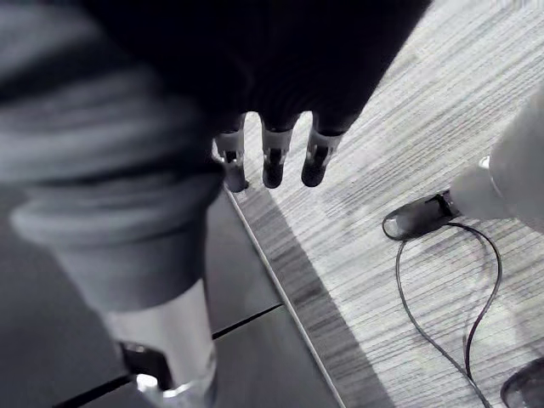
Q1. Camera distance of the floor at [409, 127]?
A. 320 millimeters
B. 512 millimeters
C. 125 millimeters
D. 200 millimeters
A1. B

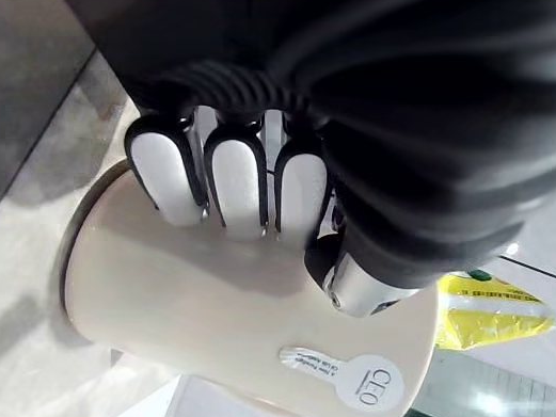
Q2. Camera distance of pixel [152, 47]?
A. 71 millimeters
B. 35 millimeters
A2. A

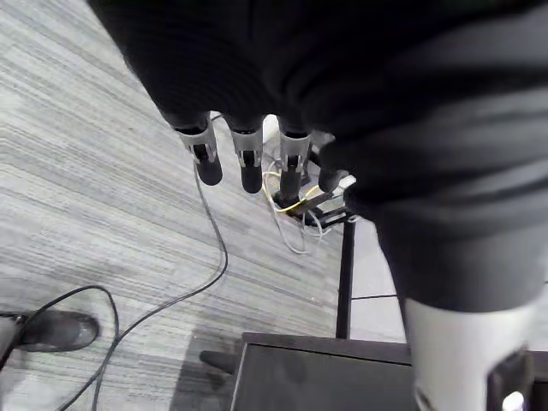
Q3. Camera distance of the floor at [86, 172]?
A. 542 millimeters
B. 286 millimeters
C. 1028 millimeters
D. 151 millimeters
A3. A

